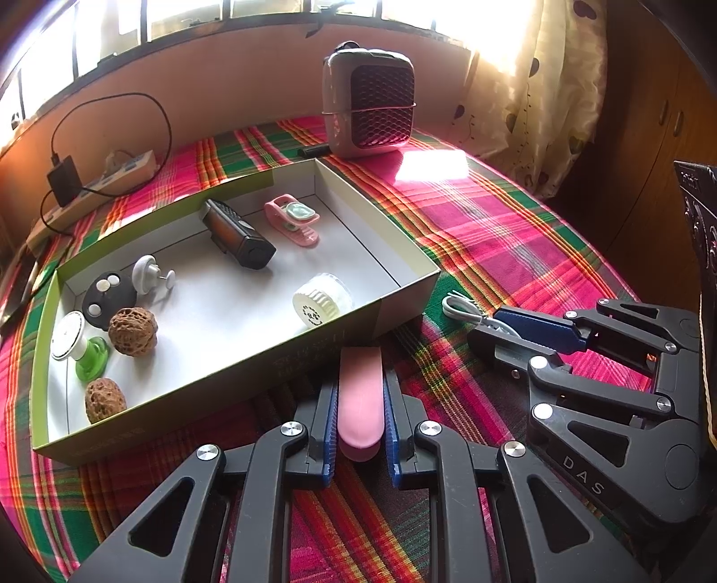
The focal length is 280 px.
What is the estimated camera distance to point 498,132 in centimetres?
50.5

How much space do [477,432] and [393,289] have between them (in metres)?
0.095

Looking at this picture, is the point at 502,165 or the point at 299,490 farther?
the point at 502,165

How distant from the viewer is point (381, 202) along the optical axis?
0.229m

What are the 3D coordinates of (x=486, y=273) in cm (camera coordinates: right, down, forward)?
(9.3, -2.3, 18.5)

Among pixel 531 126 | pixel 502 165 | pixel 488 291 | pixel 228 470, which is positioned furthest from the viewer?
pixel 502 165

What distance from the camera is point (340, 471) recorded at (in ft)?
0.340

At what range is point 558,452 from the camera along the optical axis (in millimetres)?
63

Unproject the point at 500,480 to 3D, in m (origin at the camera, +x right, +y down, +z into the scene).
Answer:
(0.041, 0.050, 0.060)

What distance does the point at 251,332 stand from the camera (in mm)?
141

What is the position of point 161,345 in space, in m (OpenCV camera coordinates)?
(-0.114, 0.023, 0.129)

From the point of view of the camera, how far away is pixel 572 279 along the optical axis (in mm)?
192

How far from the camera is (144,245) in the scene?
0.161 meters

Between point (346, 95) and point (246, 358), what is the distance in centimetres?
26.0

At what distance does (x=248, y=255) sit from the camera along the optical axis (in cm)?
15.2

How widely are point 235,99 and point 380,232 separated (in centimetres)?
41.2

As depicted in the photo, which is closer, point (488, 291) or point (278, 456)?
point (278, 456)

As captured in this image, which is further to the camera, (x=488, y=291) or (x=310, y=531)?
(x=488, y=291)

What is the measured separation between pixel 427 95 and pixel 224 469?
2.278 feet

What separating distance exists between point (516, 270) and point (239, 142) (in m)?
0.394

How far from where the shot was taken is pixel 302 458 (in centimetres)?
7.0

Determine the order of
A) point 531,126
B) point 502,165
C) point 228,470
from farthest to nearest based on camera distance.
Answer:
point 502,165 → point 531,126 → point 228,470

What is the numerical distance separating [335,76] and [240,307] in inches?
9.35
